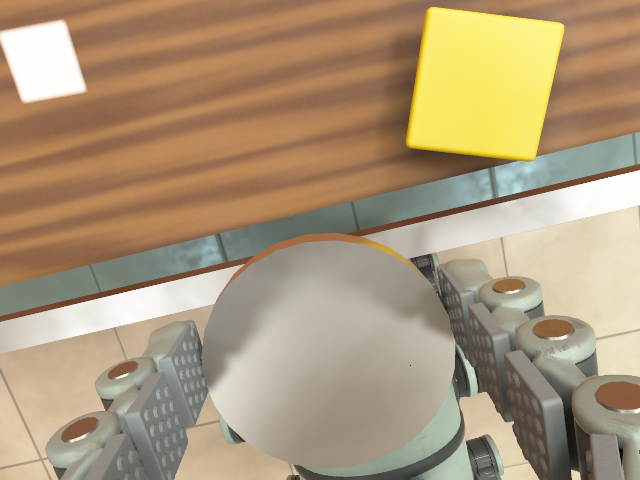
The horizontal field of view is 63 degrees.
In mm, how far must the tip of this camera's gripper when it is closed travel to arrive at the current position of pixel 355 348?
13

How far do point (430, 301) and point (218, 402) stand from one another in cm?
7.1

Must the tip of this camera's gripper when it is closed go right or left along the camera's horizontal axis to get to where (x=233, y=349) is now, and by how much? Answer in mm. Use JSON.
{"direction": "left", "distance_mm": 26}

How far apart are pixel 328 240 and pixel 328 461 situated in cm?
7.3

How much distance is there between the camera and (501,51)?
337mm

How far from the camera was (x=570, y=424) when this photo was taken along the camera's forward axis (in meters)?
0.095

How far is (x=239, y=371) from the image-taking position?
0.515 feet

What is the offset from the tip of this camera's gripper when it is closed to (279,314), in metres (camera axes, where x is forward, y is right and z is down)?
(0.005, -0.012, -0.009)

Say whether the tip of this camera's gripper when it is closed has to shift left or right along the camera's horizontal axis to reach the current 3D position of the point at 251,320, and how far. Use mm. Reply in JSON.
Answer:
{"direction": "left", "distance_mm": 21}

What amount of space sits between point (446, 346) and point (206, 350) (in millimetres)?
71

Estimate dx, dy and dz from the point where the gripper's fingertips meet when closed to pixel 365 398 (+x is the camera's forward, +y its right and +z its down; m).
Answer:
(0.013, 0.013, 0.018)

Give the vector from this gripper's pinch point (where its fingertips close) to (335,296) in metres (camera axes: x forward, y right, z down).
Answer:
(0.004, 0.004, -0.014)

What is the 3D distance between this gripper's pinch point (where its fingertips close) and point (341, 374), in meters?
0.016

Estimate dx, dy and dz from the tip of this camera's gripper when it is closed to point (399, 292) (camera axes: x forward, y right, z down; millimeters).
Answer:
(4, 22, -15)

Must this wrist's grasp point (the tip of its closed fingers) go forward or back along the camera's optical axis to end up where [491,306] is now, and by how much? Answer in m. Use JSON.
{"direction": "back", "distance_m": 0.022}

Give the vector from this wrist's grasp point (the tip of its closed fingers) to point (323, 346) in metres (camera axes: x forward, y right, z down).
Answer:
(0.008, 0.000, 0.001)

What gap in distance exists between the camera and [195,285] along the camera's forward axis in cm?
37.5

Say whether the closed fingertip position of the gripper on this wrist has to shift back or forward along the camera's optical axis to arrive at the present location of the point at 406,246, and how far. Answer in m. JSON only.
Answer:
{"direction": "forward", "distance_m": 0.220}

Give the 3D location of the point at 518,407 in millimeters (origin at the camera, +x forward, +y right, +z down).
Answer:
(102, 39, 33)

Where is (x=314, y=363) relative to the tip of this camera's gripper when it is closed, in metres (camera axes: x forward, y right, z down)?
(0.010, -0.002, 0.007)
